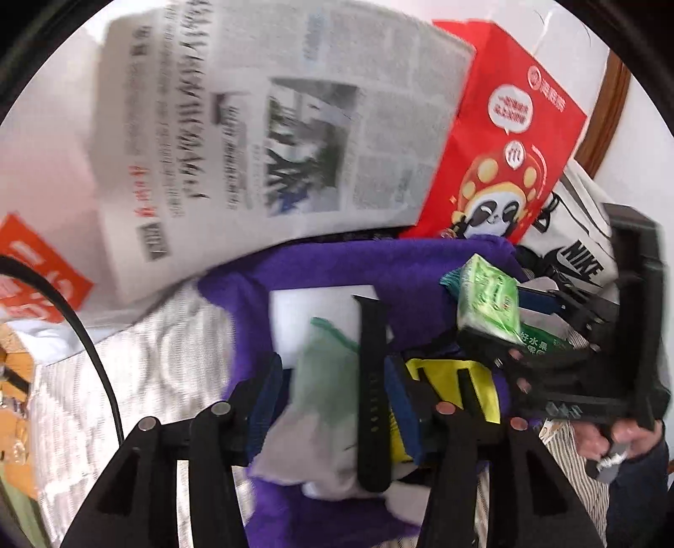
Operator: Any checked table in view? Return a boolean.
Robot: False
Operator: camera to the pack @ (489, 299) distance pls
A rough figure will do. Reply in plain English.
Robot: The depth of the pack @ (489, 299) is 0.17 m.
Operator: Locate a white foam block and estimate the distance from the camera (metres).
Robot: (312, 308), 0.18 m
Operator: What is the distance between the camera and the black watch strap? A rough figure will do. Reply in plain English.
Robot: The black watch strap is at a depth of 0.15 m.
